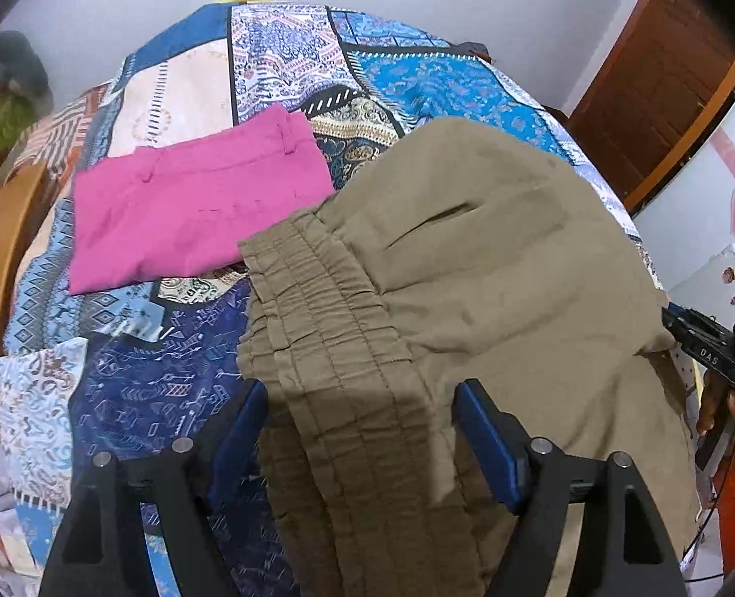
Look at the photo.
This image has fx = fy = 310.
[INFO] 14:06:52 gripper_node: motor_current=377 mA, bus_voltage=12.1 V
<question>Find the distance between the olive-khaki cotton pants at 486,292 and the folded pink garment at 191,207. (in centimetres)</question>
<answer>Approximately 23.8 centimetres</answer>
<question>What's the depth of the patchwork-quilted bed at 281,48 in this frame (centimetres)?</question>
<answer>Approximately 29.7 centimetres</answer>
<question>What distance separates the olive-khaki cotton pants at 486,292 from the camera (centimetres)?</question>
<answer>Approximately 12.6 centimetres</answer>
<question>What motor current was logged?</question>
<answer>The logged motor current was 377 mA.</answer>
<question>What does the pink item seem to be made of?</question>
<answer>It seems to be made of woven fabric.</answer>
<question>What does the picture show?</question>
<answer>A two-fingered gripper is over an olive-khaki garment on a patchwork-patterned surface, with a folded pink garment beside it and another gripper at the right edge.</answer>
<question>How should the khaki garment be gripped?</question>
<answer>Gently pinch a fold of fabric.</answer>
